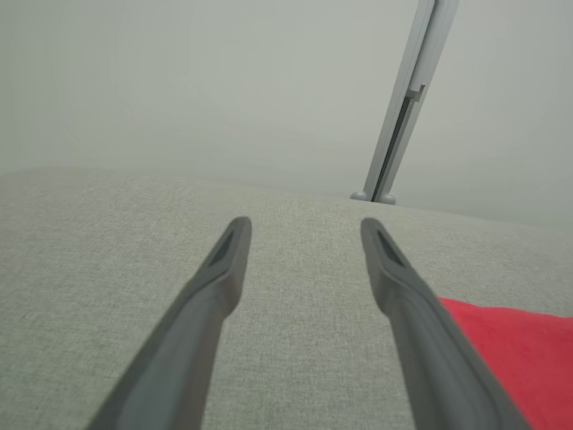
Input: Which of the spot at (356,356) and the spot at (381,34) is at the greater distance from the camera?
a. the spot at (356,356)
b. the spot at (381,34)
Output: b.
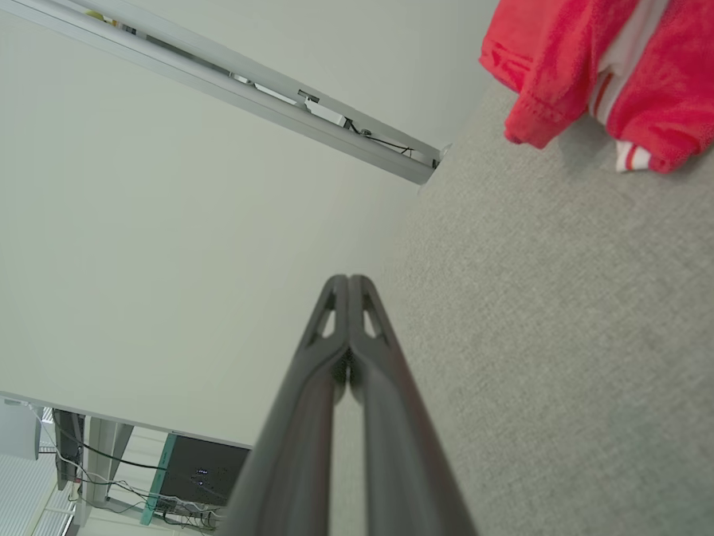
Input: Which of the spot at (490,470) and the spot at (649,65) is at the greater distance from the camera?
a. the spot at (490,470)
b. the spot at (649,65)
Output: a.
